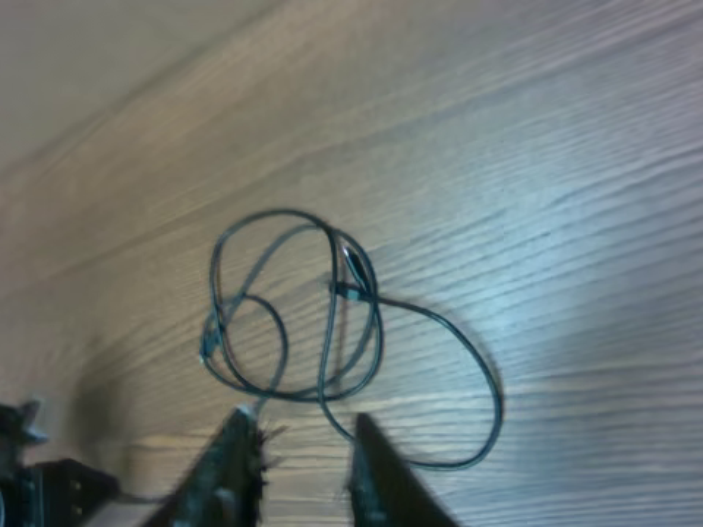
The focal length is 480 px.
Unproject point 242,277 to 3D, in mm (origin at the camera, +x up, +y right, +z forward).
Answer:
(-13, -104, 444)

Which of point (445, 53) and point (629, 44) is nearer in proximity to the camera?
point (629, 44)

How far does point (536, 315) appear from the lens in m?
0.346

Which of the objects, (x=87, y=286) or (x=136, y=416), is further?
(x=87, y=286)

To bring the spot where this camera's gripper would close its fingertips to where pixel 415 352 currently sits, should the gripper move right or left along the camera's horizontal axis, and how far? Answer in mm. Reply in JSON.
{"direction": "right", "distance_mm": 57}

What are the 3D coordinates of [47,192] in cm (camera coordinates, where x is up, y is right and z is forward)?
(9.0, -38.5, 56.8)

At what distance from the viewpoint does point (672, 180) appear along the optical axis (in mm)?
320

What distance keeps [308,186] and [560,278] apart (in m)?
0.215

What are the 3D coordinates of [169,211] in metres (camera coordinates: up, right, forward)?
(0.055, -0.192, 0.486)

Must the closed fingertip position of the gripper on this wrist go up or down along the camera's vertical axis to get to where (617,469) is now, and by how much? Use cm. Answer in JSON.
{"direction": "down", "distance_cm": 9.9}

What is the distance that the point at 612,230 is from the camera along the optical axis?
0.331m

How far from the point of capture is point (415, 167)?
1.266 feet

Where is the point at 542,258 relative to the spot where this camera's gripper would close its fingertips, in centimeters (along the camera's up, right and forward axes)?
(3.8, 14.2, 25.2)

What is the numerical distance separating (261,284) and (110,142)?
0.882ft

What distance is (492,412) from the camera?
1.160 feet

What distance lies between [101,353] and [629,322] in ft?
1.654

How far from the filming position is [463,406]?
0.361 m

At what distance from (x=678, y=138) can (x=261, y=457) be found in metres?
0.402

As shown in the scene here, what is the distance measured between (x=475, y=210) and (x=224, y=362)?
26.6cm

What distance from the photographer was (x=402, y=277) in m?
0.385

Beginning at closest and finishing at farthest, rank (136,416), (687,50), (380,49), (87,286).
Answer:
(687,50) → (380,49) → (136,416) → (87,286)

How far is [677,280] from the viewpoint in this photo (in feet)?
1.037

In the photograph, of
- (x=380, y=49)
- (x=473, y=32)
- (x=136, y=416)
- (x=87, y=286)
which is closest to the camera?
(x=473, y=32)

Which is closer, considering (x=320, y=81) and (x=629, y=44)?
(x=629, y=44)

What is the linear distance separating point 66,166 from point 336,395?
43.9 centimetres

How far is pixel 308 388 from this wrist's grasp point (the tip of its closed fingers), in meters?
0.327

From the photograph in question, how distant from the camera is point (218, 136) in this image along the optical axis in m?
0.465
